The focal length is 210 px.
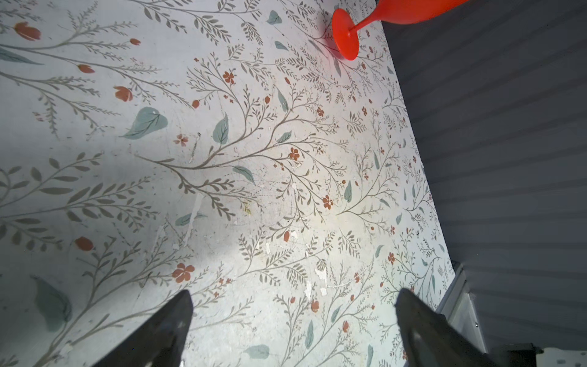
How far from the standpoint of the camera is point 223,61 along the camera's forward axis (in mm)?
221

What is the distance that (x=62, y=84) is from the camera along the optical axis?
139 mm

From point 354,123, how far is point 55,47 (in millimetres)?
345

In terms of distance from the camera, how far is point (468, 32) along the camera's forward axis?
479mm

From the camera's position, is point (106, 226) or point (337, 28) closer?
point (106, 226)

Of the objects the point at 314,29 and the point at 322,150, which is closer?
the point at 322,150

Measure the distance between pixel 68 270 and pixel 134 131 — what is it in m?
0.095

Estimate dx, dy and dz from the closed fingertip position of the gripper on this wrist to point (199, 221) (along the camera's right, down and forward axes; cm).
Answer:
(-7.9, -2.1, 8.0)

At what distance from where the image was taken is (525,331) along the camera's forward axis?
0.472 meters

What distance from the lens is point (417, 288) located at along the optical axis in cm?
37.4

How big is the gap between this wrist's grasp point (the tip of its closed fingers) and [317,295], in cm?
15.9

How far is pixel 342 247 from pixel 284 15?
31.9cm

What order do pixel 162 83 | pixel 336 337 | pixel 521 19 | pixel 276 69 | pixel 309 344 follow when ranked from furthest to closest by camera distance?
pixel 521 19 > pixel 276 69 > pixel 336 337 > pixel 309 344 > pixel 162 83

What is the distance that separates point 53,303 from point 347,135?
0.345 m

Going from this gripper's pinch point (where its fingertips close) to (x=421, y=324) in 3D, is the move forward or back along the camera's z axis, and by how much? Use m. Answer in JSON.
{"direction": "back", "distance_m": 0.018}

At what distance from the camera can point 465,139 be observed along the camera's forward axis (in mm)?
504

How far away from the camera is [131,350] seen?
62mm

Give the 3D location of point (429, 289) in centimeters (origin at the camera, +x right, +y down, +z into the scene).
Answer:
(26.4, 19.2, 40.1)

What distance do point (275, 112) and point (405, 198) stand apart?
1.050 feet

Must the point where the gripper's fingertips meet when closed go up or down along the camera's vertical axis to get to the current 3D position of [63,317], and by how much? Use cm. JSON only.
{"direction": "down", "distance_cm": 2.1}

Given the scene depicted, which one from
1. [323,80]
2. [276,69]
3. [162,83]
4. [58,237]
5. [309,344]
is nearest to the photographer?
[58,237]

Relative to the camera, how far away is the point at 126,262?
141 millimetres

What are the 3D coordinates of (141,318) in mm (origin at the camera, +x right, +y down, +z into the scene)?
(-104, 86, 140)

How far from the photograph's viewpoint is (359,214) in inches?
12.34

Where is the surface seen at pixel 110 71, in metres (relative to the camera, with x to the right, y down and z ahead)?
(-0.140, -0.081, 0.157)

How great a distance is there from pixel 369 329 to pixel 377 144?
0.284 meters
